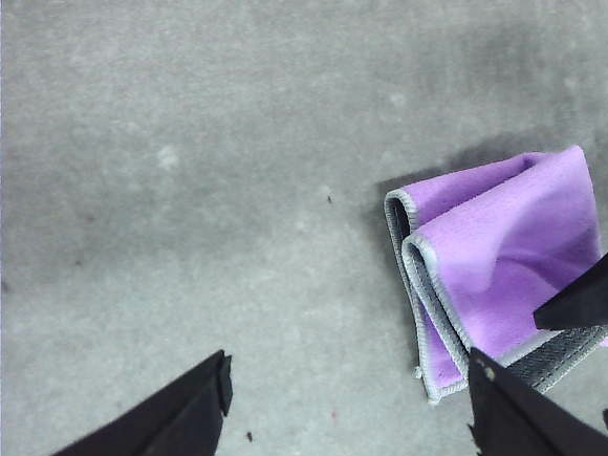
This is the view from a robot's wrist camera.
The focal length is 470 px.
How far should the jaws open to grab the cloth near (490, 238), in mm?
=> Maybe 115 millimeters.
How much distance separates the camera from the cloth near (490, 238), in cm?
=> Somewhere near 24.0 centimeters.
